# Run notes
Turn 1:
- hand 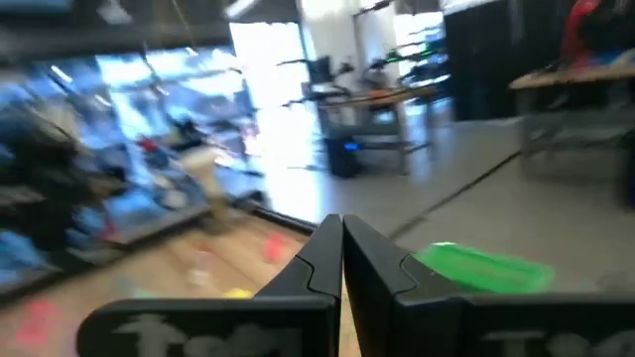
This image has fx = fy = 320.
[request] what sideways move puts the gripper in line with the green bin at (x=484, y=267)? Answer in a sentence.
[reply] My estimate is 6.5 inches to the right.
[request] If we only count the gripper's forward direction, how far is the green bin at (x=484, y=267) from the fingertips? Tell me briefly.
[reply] About 7.2 inches, forward only.
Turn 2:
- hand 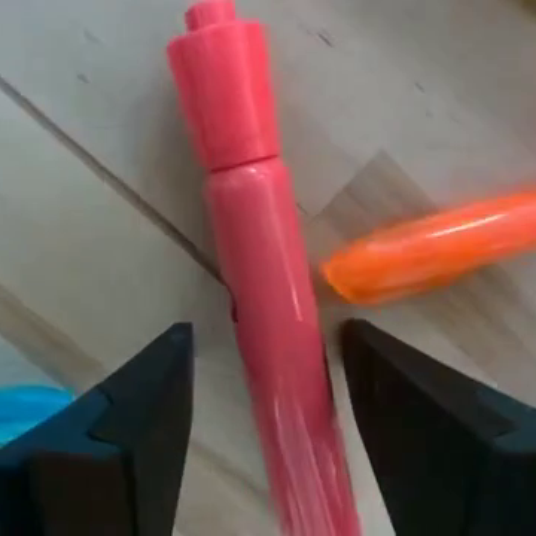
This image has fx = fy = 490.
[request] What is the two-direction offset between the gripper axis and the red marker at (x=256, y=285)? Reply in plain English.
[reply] Needs 0.2 inches to the left and 0.8 inches up to point at the red marker at (x=256, y=285).
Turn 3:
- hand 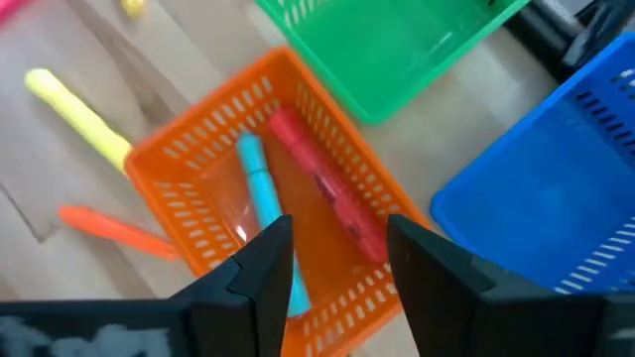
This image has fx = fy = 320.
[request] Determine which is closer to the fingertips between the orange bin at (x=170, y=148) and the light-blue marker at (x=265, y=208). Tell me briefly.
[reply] closer: the light-blue marker
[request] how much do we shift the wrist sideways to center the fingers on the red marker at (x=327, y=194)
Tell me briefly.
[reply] 0.1 inches to the left, roughly.
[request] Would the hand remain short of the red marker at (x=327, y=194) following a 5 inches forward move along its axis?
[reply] no
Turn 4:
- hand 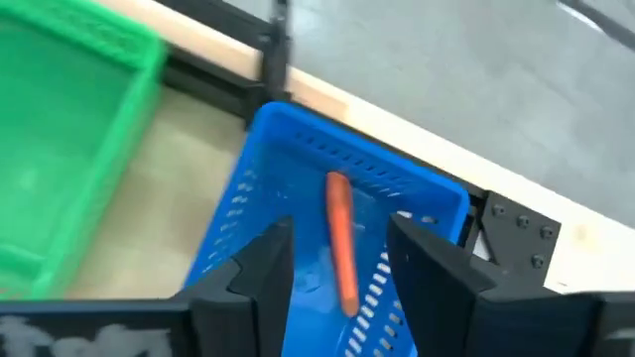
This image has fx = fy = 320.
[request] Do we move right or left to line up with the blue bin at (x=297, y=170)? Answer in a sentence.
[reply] For the blue bin at (x=297, y=170), it's left.
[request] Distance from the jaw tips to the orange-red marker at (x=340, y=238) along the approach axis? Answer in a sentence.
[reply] That'd be 2.8 inches.
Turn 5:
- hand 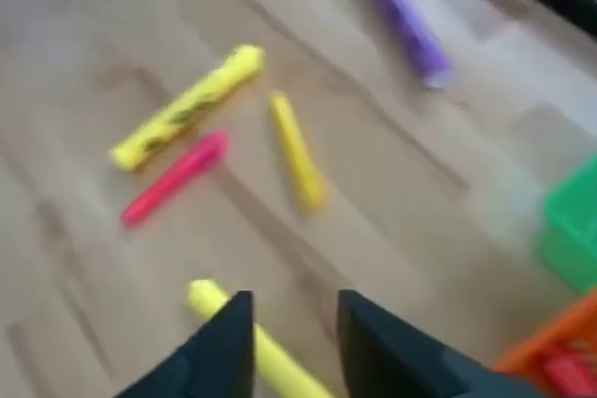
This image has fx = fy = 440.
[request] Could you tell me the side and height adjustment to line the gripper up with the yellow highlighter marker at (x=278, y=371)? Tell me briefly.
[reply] Roughly 0.1 inches to the left and 3.4 inches down.
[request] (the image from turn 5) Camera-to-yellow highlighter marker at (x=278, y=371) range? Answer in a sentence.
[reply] The camera is 8.9 inches from the yellow highlighter marker at (x=278, y=371).
